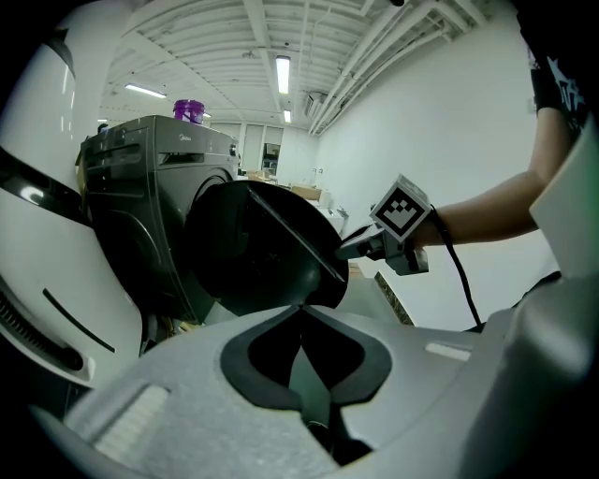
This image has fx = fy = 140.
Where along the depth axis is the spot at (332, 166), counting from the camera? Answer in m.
2.80 m
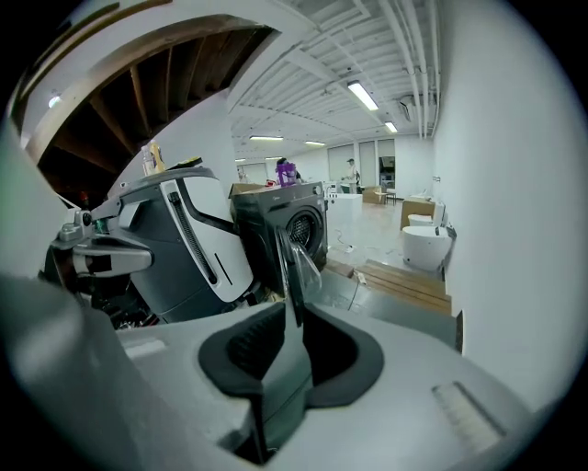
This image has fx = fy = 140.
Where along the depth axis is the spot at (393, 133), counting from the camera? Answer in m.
3.65 m
